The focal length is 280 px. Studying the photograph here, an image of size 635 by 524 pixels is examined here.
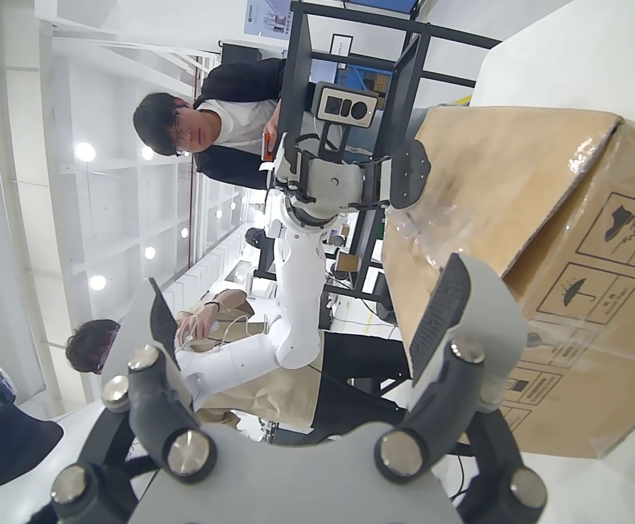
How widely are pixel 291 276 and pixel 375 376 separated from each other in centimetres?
77.0

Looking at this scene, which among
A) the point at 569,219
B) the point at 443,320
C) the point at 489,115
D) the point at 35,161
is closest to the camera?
the point at 443,320

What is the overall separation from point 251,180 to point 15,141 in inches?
150.51

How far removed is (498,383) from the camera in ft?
0.26

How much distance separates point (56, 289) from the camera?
3.26 meters

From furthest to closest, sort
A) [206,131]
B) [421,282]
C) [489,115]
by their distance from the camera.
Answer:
[206,131], [421,282], [489,115]

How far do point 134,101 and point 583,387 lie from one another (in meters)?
5.34

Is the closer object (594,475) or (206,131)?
(594,475)

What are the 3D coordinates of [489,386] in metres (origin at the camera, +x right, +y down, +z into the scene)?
(0.046, 0.034, 0.078)

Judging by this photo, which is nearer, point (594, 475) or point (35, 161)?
point (594, 475)

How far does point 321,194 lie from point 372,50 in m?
3.58

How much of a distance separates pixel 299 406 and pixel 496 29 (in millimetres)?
2165

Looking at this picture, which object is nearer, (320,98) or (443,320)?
(443,320)

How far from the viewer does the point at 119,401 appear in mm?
75

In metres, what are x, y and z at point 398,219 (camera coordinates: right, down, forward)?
(0.107, -0.051, 0.380)

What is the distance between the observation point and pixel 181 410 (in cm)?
7.2

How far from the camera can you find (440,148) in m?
0.29

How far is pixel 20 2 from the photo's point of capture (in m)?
2.43

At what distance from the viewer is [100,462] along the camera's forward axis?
0.06 m

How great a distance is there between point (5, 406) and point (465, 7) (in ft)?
9.82

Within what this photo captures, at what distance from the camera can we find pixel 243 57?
10.434 ft

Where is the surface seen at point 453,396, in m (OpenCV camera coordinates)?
(0.032, 0.032, 0.068)

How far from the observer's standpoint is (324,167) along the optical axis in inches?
10.82
